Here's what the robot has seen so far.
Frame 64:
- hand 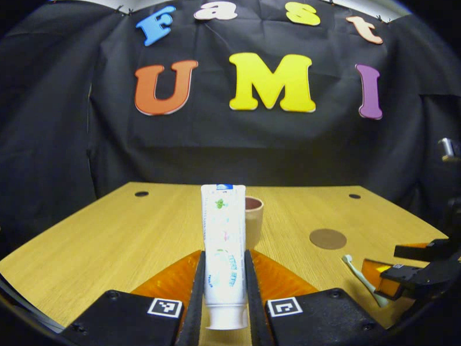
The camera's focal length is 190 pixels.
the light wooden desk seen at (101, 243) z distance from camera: 11in.
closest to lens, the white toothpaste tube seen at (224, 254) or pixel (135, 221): The white toothpaste tube seen at (224, 254).
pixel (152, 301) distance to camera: 2in.
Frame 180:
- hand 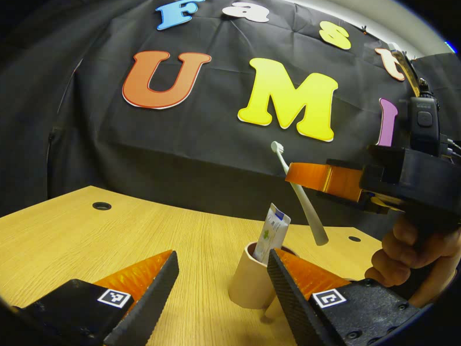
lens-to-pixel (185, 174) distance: 22in.
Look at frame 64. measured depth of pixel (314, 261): 10in.
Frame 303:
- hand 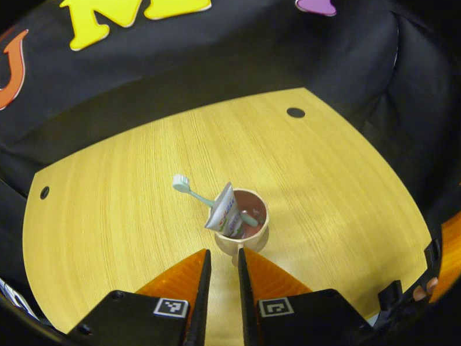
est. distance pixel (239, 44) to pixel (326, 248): 20in.
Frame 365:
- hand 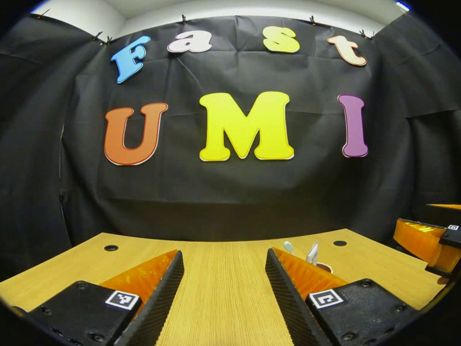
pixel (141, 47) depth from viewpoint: 25in.
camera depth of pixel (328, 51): 28in.
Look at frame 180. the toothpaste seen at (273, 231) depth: 7in.
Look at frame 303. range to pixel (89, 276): 10in.
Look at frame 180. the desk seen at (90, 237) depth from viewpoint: 10in.
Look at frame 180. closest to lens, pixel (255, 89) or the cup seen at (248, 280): The cup seen at (248, 280).
